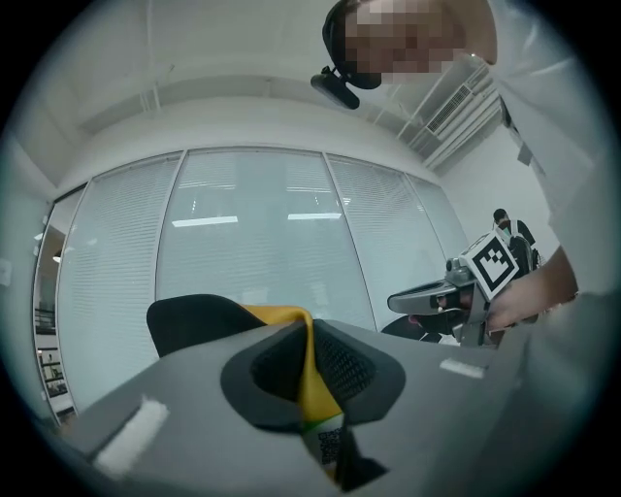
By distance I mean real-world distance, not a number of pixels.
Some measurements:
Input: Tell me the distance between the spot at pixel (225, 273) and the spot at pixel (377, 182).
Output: 4.6 feet.
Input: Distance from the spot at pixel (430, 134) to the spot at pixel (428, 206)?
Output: 6.2 feet.
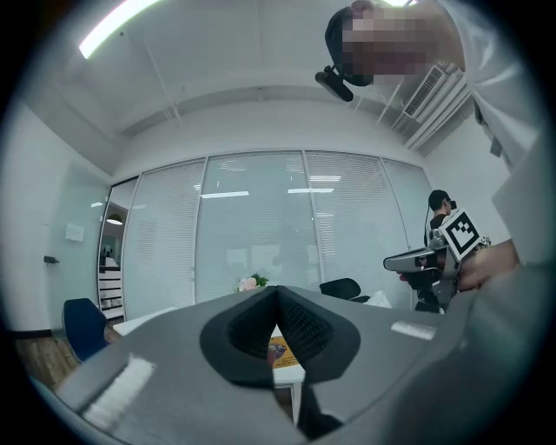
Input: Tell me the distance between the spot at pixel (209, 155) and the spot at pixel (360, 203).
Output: 5.7 feet.
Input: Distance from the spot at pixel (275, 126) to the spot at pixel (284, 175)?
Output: 2.6 feet.
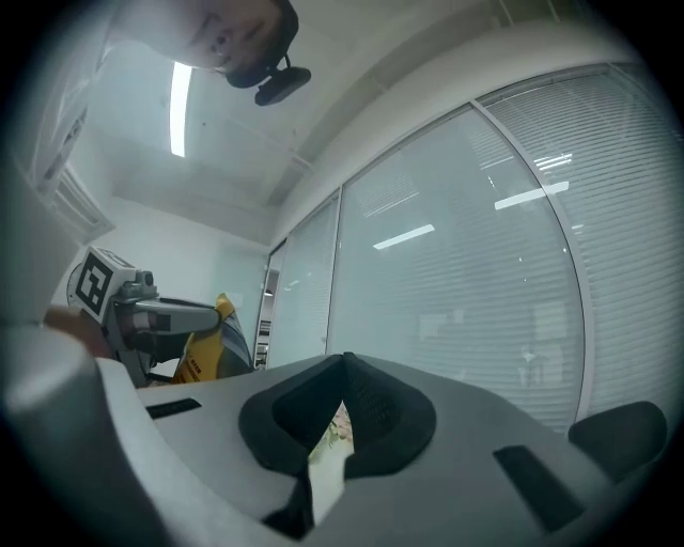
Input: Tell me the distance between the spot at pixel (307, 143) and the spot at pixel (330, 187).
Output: 3.7 feet.
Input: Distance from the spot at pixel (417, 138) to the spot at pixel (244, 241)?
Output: 8.8 feet.
